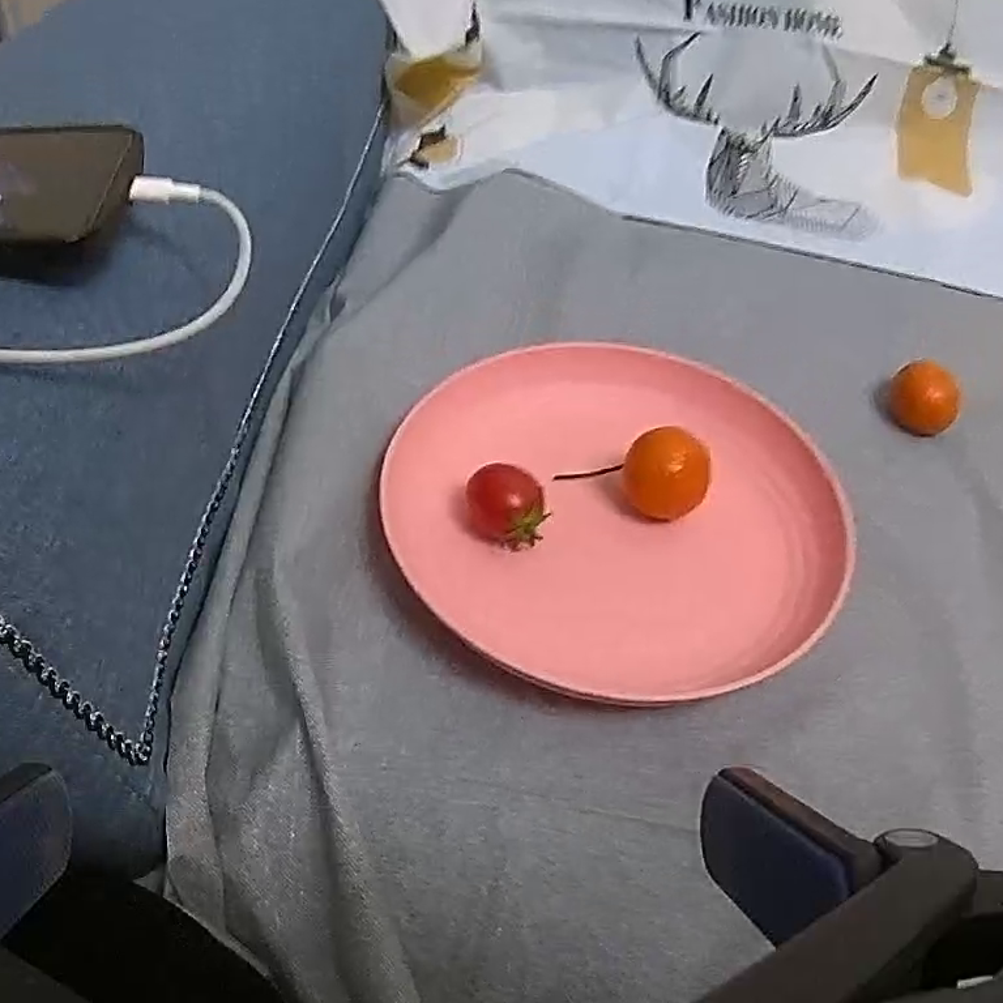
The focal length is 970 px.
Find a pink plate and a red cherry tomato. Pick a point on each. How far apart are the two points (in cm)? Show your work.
Pink plate: at (624, 606), depth ≈ 38.1 cm
Red cherry tomato: at (508, 512), depth ≈ 39.1 cm
Difference in the image plane ≈ 5.9 cm
Depth difference = 39.1 - 38.1 = 1.0 cm
Distance = sqrt(difference in the image plane^2 + depth difference^2) = sqrt(5.9^2 + 1.0^2) = 6.0 cm
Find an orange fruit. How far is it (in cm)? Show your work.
Pixel: (668, 465)
Opposite edges: (666, 426), (666, 520)
Size in pixels = 520 - 426 = 94 px
Actual size ≈ 4.0 cm
Distance = focal length * actual size / size in pixels = 970 * 4.0 / 94 = 41.3 cm
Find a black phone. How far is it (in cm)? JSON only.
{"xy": [15, 200], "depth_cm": 28.8}
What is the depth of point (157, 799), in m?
0.30
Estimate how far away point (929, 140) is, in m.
0.61
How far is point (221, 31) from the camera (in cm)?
44.3
